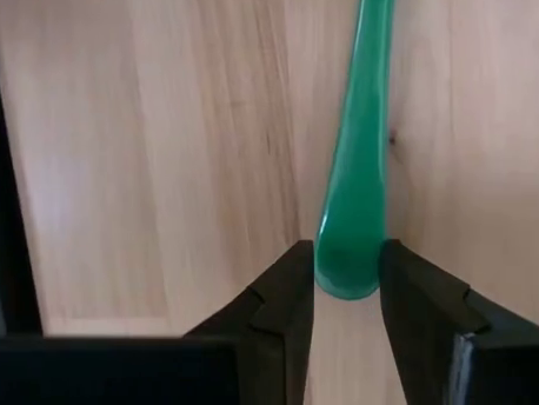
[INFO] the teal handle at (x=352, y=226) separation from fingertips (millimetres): 10
